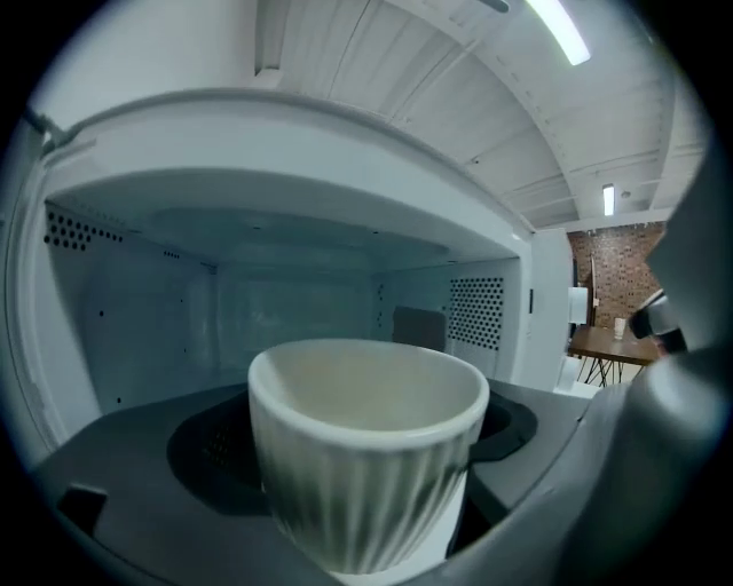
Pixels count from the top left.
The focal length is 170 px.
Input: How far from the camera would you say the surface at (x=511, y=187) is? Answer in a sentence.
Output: In camera coordinates, the surface at (x=511, y=187) has a depth of 2.28 m.
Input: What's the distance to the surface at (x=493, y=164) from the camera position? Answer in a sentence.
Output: The surface at (x=493, y=164) appears at a camera distance of 1.91 m.
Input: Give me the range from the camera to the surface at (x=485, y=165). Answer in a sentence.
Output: Judging by eye, the surface at (x=485, y=165) is 1.98 m from the camera.
